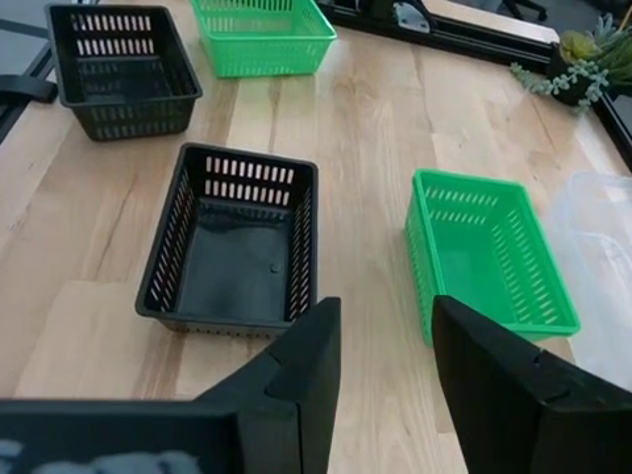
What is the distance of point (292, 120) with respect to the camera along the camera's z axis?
1.553 feet

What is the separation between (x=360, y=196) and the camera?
16.67 inches

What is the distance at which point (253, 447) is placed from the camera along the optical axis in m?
0.040

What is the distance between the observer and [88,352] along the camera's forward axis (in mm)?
292

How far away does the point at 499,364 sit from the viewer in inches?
2.68

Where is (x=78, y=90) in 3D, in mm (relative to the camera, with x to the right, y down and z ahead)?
(-221, -137, 416)

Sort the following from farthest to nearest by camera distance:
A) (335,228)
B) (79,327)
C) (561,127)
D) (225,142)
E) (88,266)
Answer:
1. (561,127)
2. (225,142)
3. (335,228)
4. (88,266)
5. (79,327)

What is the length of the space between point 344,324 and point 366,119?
0.867 ft

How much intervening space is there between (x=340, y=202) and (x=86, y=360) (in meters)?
0.243

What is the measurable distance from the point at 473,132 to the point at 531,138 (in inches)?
3.40

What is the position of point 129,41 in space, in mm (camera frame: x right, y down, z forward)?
(-195, -206, 466)

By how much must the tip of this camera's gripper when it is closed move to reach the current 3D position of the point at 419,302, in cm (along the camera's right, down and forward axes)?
(7.1, 3.7, 25.4)

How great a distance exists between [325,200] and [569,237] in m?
0.232

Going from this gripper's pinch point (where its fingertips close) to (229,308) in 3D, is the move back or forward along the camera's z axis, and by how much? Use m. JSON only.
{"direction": "forward", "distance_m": 0.219}

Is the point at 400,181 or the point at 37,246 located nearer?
the point at 37,246

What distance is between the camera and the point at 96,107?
1.177ft

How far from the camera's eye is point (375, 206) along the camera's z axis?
1.378 feet

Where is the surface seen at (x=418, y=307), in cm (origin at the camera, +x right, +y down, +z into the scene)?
(8.7, 6.0, 36.0)

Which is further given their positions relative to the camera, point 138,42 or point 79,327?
point 138,42

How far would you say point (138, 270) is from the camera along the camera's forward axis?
33.4 centimetres

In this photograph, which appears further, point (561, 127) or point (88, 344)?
point (561, 127)

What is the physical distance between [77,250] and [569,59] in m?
0.641

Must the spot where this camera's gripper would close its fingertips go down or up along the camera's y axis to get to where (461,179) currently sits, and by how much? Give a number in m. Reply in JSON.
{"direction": "up", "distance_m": 0.071}

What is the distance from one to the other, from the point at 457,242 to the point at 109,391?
31.0cm

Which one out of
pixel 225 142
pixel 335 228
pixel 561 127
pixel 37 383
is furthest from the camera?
pixel 561 127

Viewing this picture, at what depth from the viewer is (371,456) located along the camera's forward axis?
28.4 centimetres

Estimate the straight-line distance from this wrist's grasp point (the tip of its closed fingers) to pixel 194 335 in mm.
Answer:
234
